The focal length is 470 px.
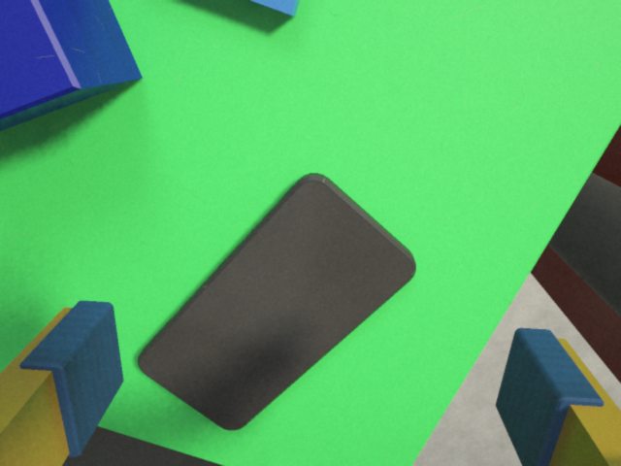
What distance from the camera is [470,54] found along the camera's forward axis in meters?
0.180

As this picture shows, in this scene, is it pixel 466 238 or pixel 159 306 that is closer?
pixel 466 238

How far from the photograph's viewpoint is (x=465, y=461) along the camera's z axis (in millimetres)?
1264

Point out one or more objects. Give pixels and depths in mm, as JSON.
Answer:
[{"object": "phone", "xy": [277, 304], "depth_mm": 218}]

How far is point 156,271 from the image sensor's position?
22.5 cm

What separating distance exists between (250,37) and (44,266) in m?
0.149

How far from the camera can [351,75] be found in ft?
0.610

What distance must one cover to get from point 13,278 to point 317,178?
0.162 meters

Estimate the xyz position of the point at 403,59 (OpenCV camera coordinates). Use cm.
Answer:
(3.6, -6.8, 18.2)

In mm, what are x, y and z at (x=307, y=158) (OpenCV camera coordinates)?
(-1, -32, 200)

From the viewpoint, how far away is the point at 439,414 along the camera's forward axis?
247mm

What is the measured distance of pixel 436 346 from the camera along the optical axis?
231 millimetres

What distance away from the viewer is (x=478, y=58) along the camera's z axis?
181 mm

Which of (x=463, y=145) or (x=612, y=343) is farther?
(x=612, y=343)

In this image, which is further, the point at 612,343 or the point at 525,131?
the point at 612,343

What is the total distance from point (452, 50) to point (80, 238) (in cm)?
18.4

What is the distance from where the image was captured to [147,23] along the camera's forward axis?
0.184 m

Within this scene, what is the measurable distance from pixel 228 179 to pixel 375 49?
0.268 feet
